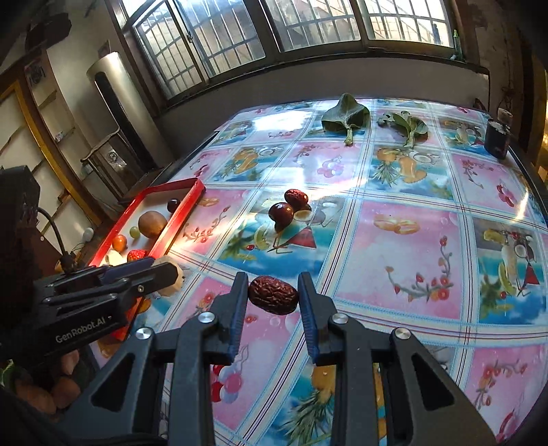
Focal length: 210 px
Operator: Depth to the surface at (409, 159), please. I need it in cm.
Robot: In camera coordinates, the surface at (409, 159) has a depth of 25.4 cm.
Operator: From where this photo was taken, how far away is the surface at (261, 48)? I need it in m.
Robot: The surface at (261, 48) lies at roughly 1.104 m from the camera.
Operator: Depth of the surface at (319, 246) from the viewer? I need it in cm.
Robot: The z-distance from the camera to the surface at (319, 246) is 21.1 cm.
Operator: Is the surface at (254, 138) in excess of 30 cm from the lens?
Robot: Yes.
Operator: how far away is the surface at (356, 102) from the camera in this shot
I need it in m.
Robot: The surface at (356, 102) is at a depth of 0.402 m.
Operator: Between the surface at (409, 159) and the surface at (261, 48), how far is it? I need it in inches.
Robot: The surface at (409, 159) lies at a distance from the surface at (261, 48) of about 57.6 in.
